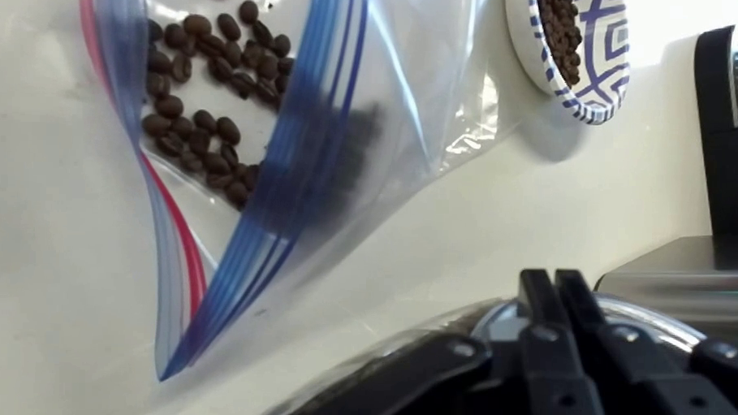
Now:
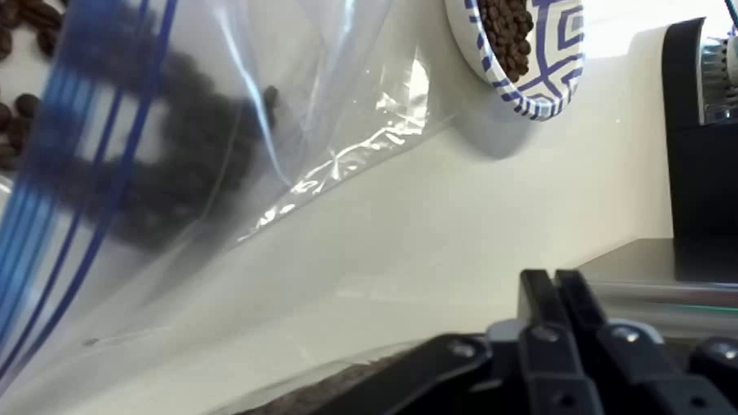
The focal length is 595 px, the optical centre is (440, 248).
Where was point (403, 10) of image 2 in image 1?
[474, 29]
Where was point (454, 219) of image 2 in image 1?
[521, 217]
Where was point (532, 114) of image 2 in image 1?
[588, 119]
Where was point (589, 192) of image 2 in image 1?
[635, 192]
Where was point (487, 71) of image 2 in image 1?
[550, 81]
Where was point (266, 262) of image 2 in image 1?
[374, 253]
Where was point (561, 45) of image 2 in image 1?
[608, 55]
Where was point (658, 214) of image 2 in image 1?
[698, 213]
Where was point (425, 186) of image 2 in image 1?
[496, 186]
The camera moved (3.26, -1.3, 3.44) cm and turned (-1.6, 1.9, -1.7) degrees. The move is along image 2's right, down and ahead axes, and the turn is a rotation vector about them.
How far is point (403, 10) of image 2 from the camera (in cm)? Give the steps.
In image 1: (474, 29)
Lens distortion: small
With the camera's turn undone = (474, 29) rotated by (1.6, -1.9, 1.7) degrees = (461, 11)
Parallax in x = 461 - 403 = 58 px
Pixels from centre = 461 - 440 = 21 px
Depth = (focal length * move right - pixels from centre * move ahead) / parallax = (595 * 3.26 - 21 * 3.44) / 58 = (1939.7 - 72.24) / 58 = 1867.46 / 58 = 32.2 cm
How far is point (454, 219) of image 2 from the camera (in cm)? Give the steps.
In image 1: (521, 217)
Lens distortion: small
With the camera's turn undone = (521, 217) rotated by (1.6, -1.9, 1.7) degrees = (502, 203)
Parallax in x = 502 - 454 = 48 px
Pixels from centre = 502 - 440 = 62 px
Depth = (focal length * move right - pixels from centre * move ahead) / parallax = (595 * 3.26 - 62 * 3.44) / 48 = (1939.7 - 213.28) / 48 = 1726.42 / 48 = 36.0 cm
